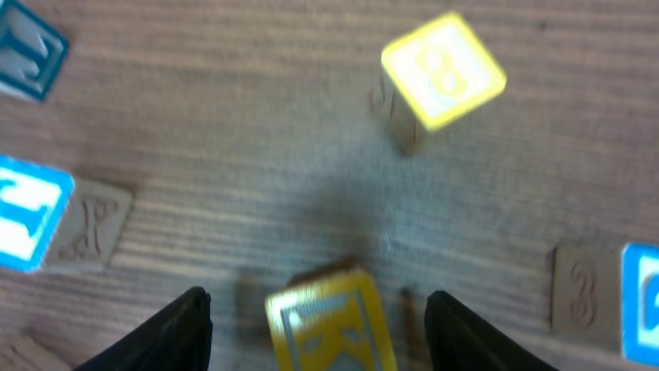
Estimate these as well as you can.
the blue cube at pixel (33,44) lateral displacement from the fingertips	Left by 0.118m
fingertip plane to the blue cube at pixel (33,44)	0.071m
Camera frame vertical offset sign from the gripper axis for the blue cube at pixel (33,44)	Up
